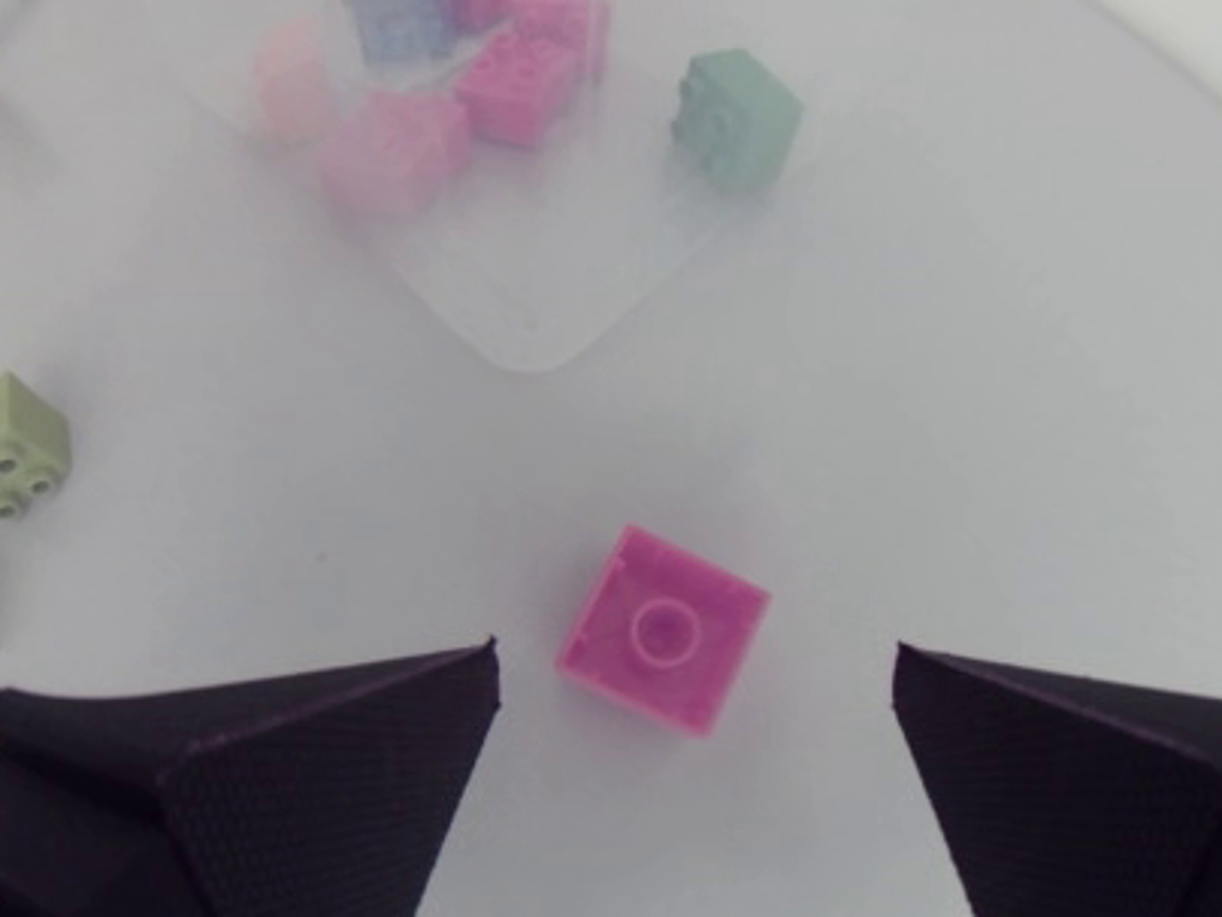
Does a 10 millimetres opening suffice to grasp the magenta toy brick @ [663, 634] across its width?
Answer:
no
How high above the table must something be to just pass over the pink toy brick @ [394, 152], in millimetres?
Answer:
It reaches 23 millimetres.
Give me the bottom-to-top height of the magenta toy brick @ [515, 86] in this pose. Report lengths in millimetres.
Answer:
It stands 25 millimetres high.
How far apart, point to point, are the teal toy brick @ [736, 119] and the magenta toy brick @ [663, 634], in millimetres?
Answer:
Straight line: 135 millimetres.
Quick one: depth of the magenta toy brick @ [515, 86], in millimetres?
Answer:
168 millimetres.
